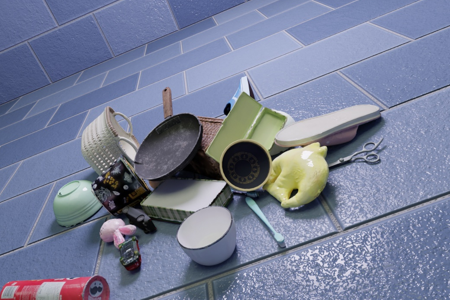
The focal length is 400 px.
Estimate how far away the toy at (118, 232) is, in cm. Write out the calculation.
Edges: (106, 221), (132, 234)
True span ≈ 6.9 cm
Span in the image = √((132 − 106)² + (234 − 221)²) = 29 px
Depth = focal length × true span ÷ span in the image = 400 × 6.9 ÷ 29 = 95.2 cm
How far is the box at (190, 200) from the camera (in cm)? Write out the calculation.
Edges: (142, 200), (230, 200)
True span ≈ 20.2 cm
Span in the image = 230 − 142 = 88 px
Depth = focal length × true span ÷ span in the image = 400 × 20.2 ÷ 88 = 91.8 cm
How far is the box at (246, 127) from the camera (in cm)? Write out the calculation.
Edges: (255, 100), (218, 162)
True span ≈ 17.3 cm
Span in the image = √((255 − 218)² + (162 − 100)²) = 72 px
Depth = focal length × true span ÷ span in the image = 400 × 17.3 ÷ 72 = 96.1 cm
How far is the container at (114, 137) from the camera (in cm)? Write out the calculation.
Edges: (107, 106), (132, 160)
True span ≈ 18.0 cm
Span in the image = √((132 − 107)² + (160 − 106)²) = 60 px
Depth = focal length × true span ÷ span in the image = 400 × 18.0 ÷ 60 = 120.0 cm
